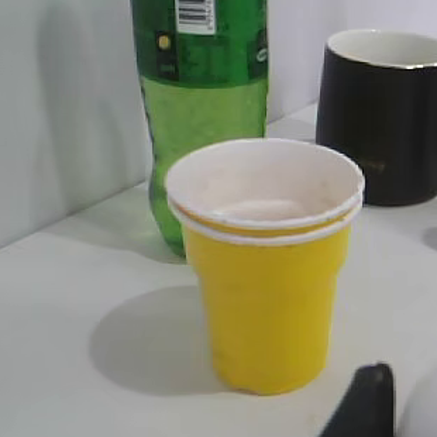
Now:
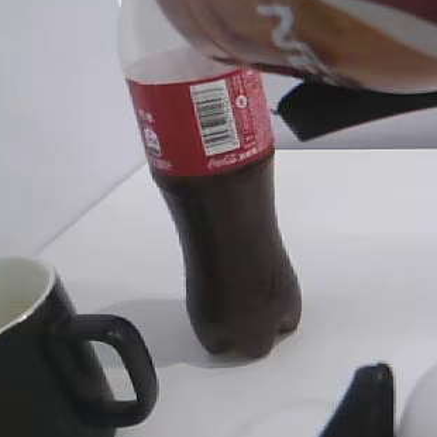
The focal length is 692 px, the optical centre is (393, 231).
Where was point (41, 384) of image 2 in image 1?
[436, 114]
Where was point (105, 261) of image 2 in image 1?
hidden
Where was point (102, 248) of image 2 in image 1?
hidden
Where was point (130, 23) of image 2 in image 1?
out of view
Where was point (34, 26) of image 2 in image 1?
out of view
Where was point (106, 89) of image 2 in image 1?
out of view
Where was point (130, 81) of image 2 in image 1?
out of view
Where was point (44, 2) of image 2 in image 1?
out of view
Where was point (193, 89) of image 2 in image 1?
out of view
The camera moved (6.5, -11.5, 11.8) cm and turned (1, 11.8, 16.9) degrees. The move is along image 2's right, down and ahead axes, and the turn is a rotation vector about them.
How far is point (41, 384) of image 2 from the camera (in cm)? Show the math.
Same point in image 1: (436, 114)
Lens distortion: small
Corrected for the turn = (436, 114) rotated by (-1, -11.8, -16.9) degrees = (260, 138)
Disparity in y = 138 - 384 = -246 px
Pixels from centre = 138 - 231 = -93 px
Depth = (focal length * move down - pixels from centre * move ahead) / disparity = (692 * (-11.5) - (-93) * 11.8) / (-246) = (-7958 - (-1097.4)) / (-246) = -6860.6 / (-246) = 27.9 cm
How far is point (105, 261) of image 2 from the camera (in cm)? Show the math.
Same point in image 1: hidden, so can't triangulate
Estimated depth: about 47.9 cm
